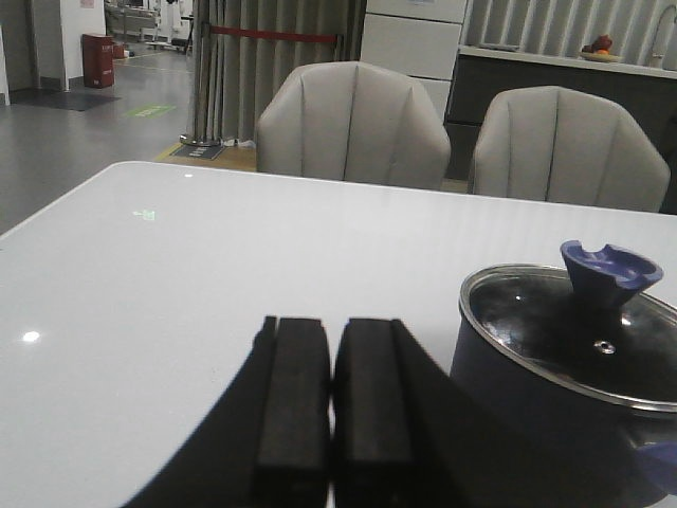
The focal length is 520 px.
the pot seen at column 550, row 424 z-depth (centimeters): 30
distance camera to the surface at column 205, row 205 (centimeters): 72
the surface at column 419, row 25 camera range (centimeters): 294
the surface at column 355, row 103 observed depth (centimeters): 136
